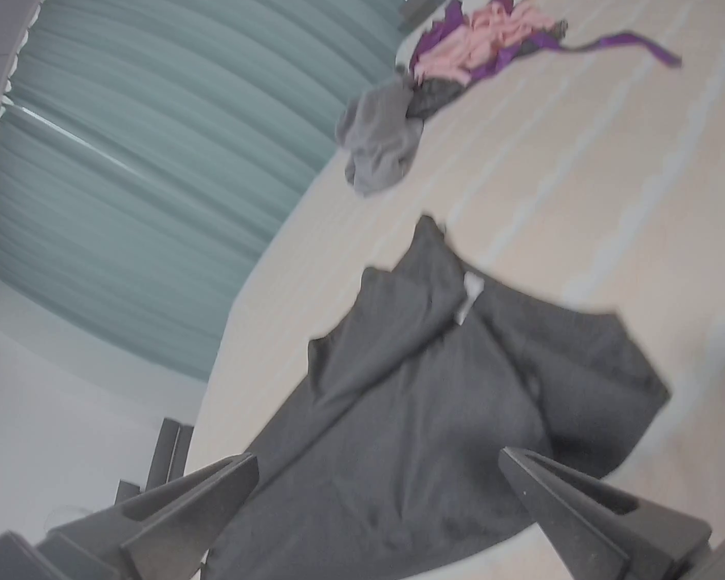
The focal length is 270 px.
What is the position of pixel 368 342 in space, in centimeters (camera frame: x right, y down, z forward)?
(0.5, 4.9, 24.7)

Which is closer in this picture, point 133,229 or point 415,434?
point 415,434

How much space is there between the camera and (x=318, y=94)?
136.8 cm

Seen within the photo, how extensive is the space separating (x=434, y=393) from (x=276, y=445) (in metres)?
0.242

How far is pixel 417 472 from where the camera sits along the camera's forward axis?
129 millimetres

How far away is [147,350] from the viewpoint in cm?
194.7

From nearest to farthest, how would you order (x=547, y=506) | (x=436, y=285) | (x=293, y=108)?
(x=547, y=506) < (x=436, y=285) < (x=293, y=108)

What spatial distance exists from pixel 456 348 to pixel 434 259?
0.289ft

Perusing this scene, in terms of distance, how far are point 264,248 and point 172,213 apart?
68.7 centimetres

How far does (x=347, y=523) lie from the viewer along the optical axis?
149 millimetres

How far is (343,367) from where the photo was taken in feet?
0.836

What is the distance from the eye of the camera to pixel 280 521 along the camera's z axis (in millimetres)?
208

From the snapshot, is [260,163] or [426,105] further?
[260,163]

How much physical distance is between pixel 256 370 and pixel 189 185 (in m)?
1.556

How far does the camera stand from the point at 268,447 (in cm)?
30.7

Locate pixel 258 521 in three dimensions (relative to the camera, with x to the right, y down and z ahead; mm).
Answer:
(-130, 273, 237)

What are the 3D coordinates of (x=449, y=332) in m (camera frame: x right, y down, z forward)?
(0.060, 0.029, 0.176)

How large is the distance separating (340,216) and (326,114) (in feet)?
4.146

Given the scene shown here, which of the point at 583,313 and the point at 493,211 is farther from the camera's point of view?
the point at 493,211

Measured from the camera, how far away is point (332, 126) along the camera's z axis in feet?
4.825

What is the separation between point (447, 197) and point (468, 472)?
0.257m

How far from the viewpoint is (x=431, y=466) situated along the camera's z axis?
12.6 cm

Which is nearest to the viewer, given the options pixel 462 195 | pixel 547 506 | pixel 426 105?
pixel 547 506
